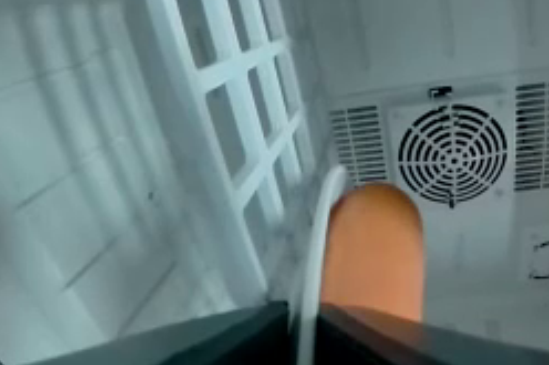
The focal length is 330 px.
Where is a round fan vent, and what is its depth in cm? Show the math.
Position in the image: (454, 147)
Endpoints: (403, 178), (502, 129)
Size in pixels = sqrt((502 - 403)**2 + (178 - 129)**2) = 110 px
Actual size ~ 8.2 cm
Depth = focal length * actual size / size in pixels = 330 * 8.2 / 110 = 24.6 cm
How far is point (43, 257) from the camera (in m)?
0.175
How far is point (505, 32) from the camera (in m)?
0.196
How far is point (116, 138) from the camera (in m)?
0.248
